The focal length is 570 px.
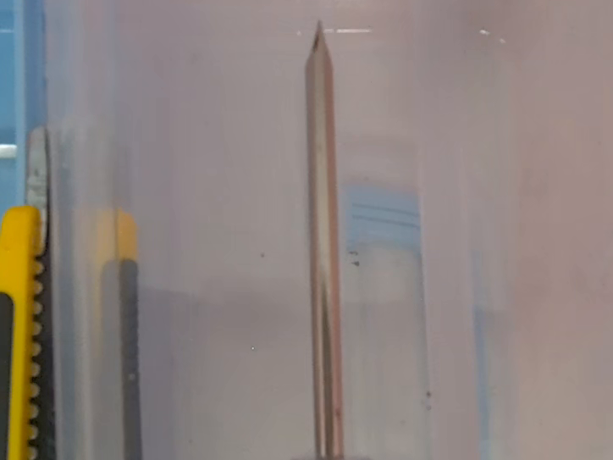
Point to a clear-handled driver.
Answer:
[323, 281]

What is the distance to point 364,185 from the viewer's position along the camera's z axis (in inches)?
8.74

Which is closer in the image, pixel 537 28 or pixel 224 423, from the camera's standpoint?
pixel 224 423

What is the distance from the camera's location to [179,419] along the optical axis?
0.204 metres

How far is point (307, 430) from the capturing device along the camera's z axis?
20.7 cm

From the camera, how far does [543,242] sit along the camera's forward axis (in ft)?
0.736

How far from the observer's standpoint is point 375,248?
219mm

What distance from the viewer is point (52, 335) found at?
0.122 metres

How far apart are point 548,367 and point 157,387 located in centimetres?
15.0

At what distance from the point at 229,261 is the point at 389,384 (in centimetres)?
7.5

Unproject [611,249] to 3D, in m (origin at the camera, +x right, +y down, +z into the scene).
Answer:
(0.121, 0.008, 0.226)

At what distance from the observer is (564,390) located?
0.217 metres

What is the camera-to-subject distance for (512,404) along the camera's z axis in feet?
0.703

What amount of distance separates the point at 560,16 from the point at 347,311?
140 millimetres

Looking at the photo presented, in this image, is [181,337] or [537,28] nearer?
[181,337]

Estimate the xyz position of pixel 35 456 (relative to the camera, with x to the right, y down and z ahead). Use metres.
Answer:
(-0.059, 0.046, 0.119)

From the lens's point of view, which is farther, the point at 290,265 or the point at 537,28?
the point at 537,28

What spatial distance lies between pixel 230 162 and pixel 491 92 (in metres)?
0.106
